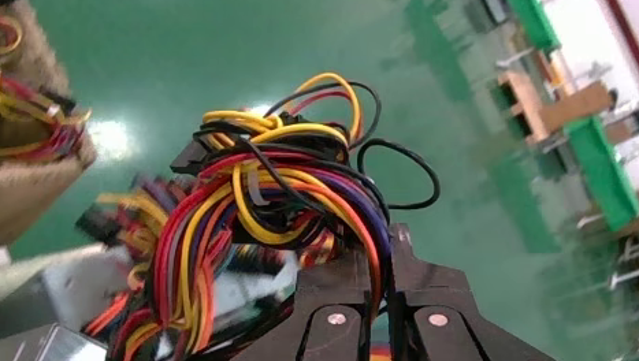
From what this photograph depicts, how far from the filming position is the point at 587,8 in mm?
6108

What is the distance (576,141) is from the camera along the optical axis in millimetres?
5628

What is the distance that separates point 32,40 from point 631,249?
20.242 feet

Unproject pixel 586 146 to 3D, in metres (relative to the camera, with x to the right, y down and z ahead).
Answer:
(2.507, -0.309, 5.567)

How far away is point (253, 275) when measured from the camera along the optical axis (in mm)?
503

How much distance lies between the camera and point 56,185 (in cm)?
44.6

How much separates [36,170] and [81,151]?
0.149 ft

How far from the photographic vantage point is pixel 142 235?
1.297ft

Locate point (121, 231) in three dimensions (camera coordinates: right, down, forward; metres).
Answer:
(-0.135, 0.036, 0.411)

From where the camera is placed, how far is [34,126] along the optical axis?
1.502ft

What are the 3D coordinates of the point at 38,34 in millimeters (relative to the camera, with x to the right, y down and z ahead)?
(-217, -112, 479)

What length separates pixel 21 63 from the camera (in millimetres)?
477

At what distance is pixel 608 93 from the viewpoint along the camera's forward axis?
5470mm

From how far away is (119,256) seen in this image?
42.3 centimetres
